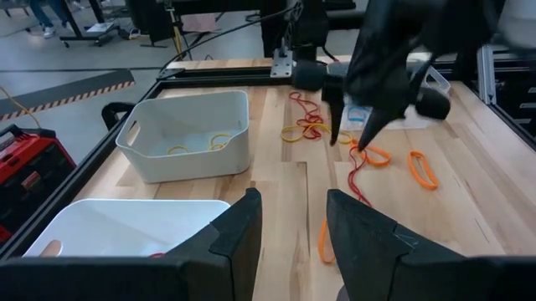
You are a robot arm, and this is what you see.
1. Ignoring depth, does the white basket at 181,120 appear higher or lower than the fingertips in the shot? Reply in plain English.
The white basket at 181,120 is higher in the shot.
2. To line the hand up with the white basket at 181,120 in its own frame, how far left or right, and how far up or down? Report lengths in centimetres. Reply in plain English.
The gripper should go 17.8 centimetres left and 6.0 centimetres down.
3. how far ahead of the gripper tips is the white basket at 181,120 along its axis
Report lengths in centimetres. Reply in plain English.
Close to 39.9 centimetres.
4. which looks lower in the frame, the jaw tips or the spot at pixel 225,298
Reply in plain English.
In the frame, the spot at pixel 225,298 appears lower than the jaw tips.
